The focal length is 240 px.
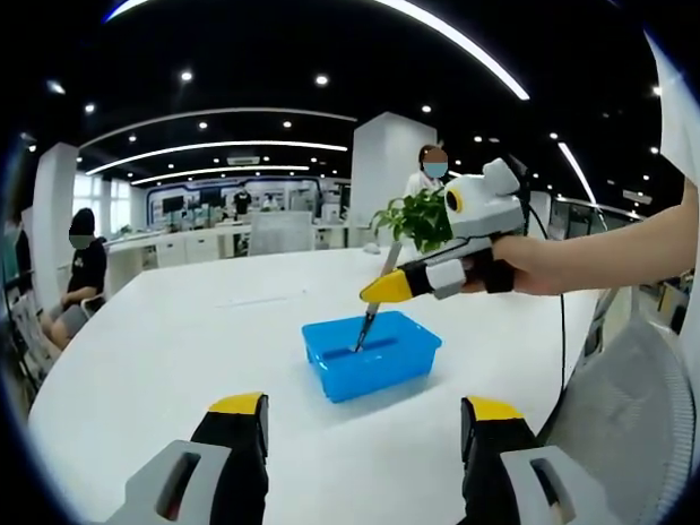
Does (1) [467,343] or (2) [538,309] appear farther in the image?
(2) [538,309]

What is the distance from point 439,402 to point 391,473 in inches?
4.74

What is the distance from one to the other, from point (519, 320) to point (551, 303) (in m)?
0.25

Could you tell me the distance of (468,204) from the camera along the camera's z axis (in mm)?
208

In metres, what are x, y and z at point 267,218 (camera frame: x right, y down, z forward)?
(-0.590, -0.316, 1.619)

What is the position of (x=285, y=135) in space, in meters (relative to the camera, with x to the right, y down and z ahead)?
(-1.326, -2.582, 4.226)

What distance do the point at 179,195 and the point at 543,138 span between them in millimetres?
7075

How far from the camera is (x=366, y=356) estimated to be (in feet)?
1.13

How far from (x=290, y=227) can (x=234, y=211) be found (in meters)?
3.71

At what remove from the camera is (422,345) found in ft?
1.09

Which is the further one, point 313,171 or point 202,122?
point 313,171

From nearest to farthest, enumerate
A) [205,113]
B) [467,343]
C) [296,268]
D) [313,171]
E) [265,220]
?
[467,343]
[296,268]
[265,220]
[205,113]
[313,171]

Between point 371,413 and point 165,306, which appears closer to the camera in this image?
point 371,413

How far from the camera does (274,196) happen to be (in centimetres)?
479.7

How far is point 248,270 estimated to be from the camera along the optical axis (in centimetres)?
83.4

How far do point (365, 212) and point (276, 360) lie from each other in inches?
131.08

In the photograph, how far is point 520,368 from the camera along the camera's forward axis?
287 millimetres

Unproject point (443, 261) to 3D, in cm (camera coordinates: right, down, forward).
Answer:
(8.3, -0.1, 20.1)

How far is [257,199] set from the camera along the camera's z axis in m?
4.73

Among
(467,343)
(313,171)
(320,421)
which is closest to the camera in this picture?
(320,421)

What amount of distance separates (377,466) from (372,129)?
3.82 meters

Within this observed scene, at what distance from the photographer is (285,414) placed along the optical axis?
228mm

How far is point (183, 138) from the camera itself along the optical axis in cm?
329.7
